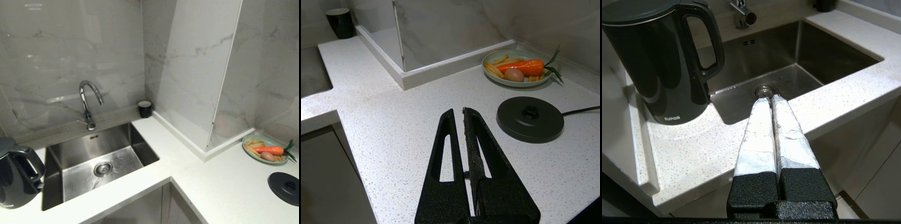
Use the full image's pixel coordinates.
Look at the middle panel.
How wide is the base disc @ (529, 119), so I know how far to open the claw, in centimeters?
approx. 14 centimeters
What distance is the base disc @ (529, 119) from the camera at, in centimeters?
approx. 45 centimeters
